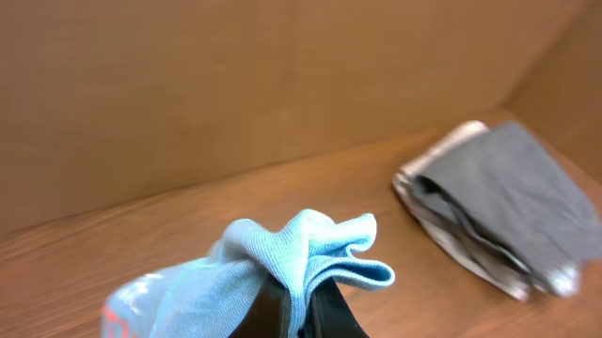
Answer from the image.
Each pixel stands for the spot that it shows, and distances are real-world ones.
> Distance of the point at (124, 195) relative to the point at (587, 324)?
approx 74.3 cm
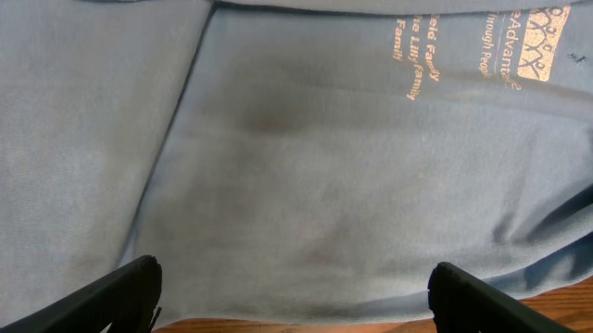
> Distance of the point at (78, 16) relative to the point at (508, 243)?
approx 26.0 cm
